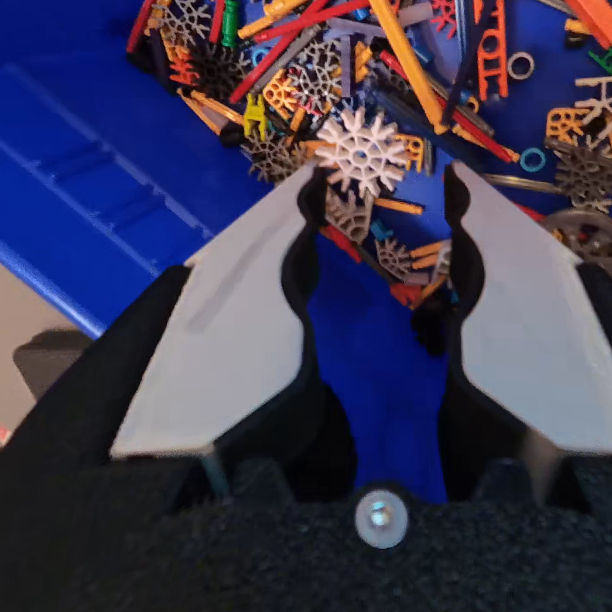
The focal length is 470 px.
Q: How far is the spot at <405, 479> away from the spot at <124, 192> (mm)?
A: Around 138 mm.
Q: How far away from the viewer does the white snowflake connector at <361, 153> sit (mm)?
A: Around 184 mm.
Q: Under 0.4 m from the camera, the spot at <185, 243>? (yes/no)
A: Yes.
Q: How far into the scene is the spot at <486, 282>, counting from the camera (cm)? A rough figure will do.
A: Around 8 cm.
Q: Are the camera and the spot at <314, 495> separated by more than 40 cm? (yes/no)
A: No.
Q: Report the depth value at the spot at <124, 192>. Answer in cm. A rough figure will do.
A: Around 17 cm.
